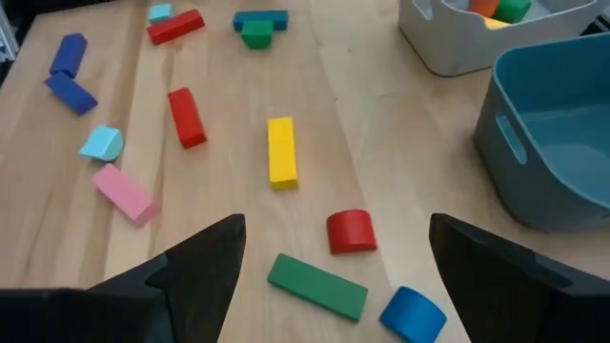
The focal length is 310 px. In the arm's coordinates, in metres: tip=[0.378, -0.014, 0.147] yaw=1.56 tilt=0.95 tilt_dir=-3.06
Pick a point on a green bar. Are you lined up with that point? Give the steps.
Green bar: pixel (316, 285)
Where the gripper would land if it went straight down: (344, 301)
Error right in the image ≈ -0.020 m
Error up in the image ≈ 0.012 m
Image right, in the arm's axes = (cos(yaw), sin(yaw)) = (cos(1.56), sin(1.56)) = (0.011, 1.000)
Image up, in the arm's axes = (-sin(yaw), cos(yaw)) = (-1.000, 0.011)
Move = error right × image right + error up × image up = -0.020 × (0.011, 1.000) + 0.012 × (-1.000, 0.011) = (-0.012, -0.020) m
New position = tip + move = (0.378, -0.014) + (-0.012, -0.020) = (0.366, -0.034) m
Length of the move = √((-0.012)² + (-0.020)²) = 0.023 m
Lined up (within 0.02 m)? 0.023 ≥ 0.02, so no
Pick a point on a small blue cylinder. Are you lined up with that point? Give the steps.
Small blue cylinder: pixel (413, 312)
Where the gripper would land if it went straight down: (344, 301)
Error right in the image ≈ 0.046 m
Error up in the image ≈ -0.010 m
Image right, in the arm's axes = (cos(yaw), sin(yaw)) = (cos(1.56), sin(1.56)) = (0.011, 1.000)
Image up, in the arm's axes = (-sin(yaw), cos(yaw)) = (-1.000, 0.011)
Move = error right × image right + error up × image up = 0.046 × (0.011, 1.000) + (-0.010) × (-1.000, 0.011) = (0.011, 0.046) m
New position = tip + move = (0.378, -0.014) + (0.011, 0.046) = (0.389, 0.032) m
Length of the move = √(0.011² + 0.046²) = 0.047 m
Lined up (within 0.02 m)? 0.047 ≥ 0.02, so no
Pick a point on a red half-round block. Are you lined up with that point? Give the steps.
Red half-round block: pixel (352, 232)
Where the gripper would land if it went straight down: (344, 301)
Error right in the image ≈ 0.009 m
Error up in the image ≈ 0.050 m
Image right, in the arm's axes = (cos(yaw), sin(yaw)) = (cos(1.56), sin(1.56)) = (0.011, 1.000)
Image up, in the arm's axes = (-sin(yaw), cos(yaw)) = (-1.000, 0.011)
Move = error right × image right + error up × image up = 0.009 × (0.011, 1.000) + 0.050 × (-1.000, 0.011) = (-0.050, 0.010) m
New position = tip + move = (0.378, -0.014) + (-0.050, 0.010) = (0.328, -0.004) m
Length of the move = √((-0.050)² + 0.010²) = 0.051 m
Lined up (within 0.02 m)? 0.051 ≥ 0.02, so no
